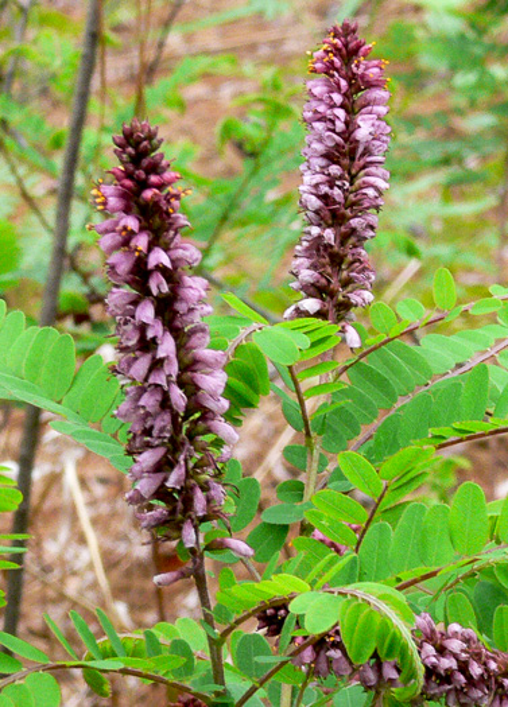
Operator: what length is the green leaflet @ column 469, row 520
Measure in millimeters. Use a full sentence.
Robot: End to end, the green leaflet @ column 469, row 520 spans about 17 mm.
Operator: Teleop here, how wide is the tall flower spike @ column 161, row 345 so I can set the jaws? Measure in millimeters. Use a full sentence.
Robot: The tall flower spike @ column 161, row 345 is approximately 19 mm in width.
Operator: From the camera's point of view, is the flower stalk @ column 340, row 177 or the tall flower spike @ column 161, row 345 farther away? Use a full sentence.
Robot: For the tall flower spike @ column 161, row 345 versus the flower stalk @ column 340, row 177, the deeper object is the flower stalk.
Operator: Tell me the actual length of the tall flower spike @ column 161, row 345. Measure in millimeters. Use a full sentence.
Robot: The longest side of the tall flower spike @ column 161, row 345 is approximately 99 mm.
